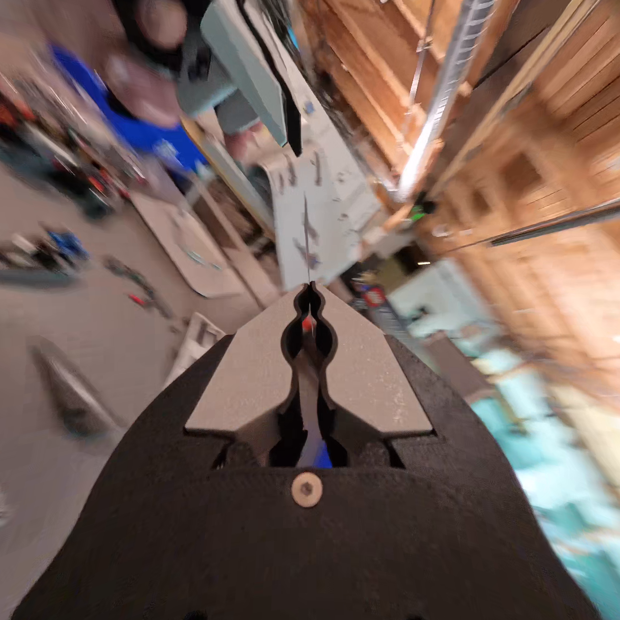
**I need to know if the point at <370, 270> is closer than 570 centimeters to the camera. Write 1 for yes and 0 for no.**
1

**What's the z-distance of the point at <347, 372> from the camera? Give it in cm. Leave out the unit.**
8.0

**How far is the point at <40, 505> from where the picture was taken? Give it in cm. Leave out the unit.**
16.8

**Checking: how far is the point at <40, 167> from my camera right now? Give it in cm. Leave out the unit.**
30.3

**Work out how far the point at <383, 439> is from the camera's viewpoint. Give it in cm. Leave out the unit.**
6.3

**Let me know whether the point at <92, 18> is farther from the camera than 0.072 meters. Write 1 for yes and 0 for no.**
1

